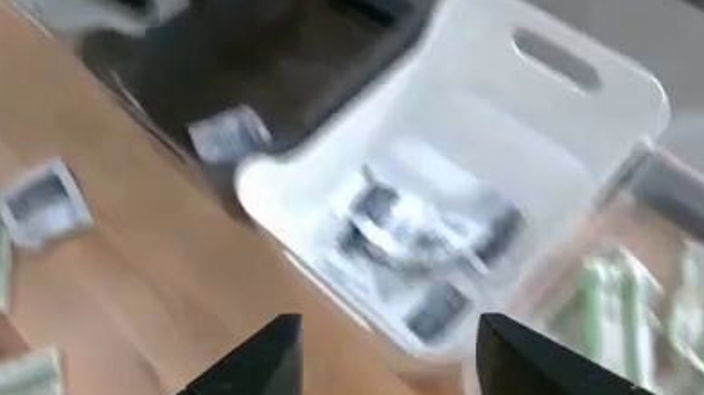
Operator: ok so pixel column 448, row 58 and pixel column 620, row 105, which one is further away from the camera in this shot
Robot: pixel column 448, row 58
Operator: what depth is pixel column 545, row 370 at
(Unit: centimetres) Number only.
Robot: 7.8
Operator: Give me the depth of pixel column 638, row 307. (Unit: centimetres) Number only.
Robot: 29.8
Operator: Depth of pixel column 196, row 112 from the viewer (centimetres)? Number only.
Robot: 40.2
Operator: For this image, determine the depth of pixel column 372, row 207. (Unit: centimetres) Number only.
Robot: 34.5
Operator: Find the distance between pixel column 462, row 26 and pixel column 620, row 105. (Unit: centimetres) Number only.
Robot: 10.0
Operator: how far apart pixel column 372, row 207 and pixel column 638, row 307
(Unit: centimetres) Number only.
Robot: 15.3
